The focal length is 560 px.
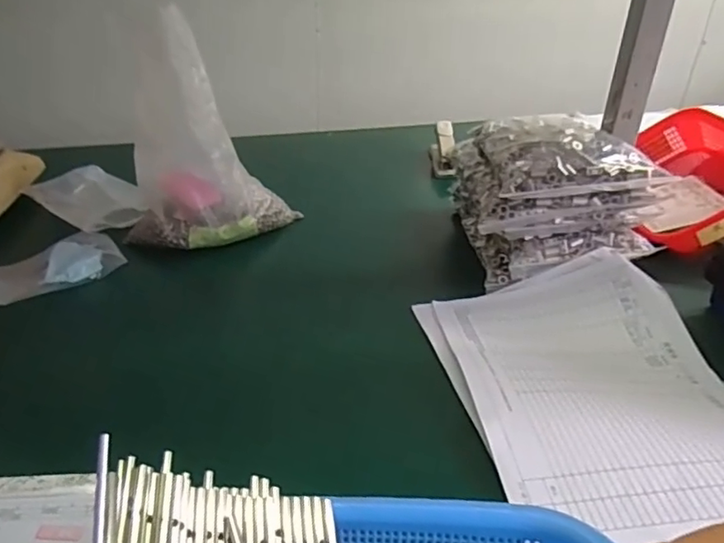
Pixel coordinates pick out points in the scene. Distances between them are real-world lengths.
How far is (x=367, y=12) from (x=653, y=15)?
1.121 metres

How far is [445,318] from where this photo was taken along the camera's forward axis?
59.1 cm

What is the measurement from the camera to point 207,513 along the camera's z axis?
30.4cm

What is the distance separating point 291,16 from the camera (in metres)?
1.511

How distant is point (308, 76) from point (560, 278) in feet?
3.923

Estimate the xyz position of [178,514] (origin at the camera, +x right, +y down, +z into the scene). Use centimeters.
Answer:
(-10.2, 13.5, 29.6)

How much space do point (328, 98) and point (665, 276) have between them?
1201mm

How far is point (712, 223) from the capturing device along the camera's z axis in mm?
638

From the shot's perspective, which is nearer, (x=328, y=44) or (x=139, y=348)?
(x=139, y=348)

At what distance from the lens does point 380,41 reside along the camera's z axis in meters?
1.641

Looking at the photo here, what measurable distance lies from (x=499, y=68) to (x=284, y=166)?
1.131 m

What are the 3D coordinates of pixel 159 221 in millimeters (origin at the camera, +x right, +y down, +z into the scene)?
(-260, -64, 687)

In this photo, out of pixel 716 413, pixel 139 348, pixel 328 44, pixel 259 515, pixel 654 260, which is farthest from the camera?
pixel 328 44

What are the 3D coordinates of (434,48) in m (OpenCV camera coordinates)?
(0.203, -0.655, 1.692)

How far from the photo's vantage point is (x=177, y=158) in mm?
673

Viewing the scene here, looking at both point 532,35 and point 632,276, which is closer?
point 632,276

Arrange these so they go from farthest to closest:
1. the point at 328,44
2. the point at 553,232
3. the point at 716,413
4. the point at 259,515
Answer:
the point at 328,44 > the point at 553,232 > the point at 716,413 > the point at 259,515

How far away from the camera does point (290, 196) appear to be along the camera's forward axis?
0.791m

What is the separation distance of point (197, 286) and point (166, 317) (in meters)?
0.062

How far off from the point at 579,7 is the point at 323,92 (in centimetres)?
70.6

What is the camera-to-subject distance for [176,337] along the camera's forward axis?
77.6 centimetres

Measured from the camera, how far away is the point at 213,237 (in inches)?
27.05
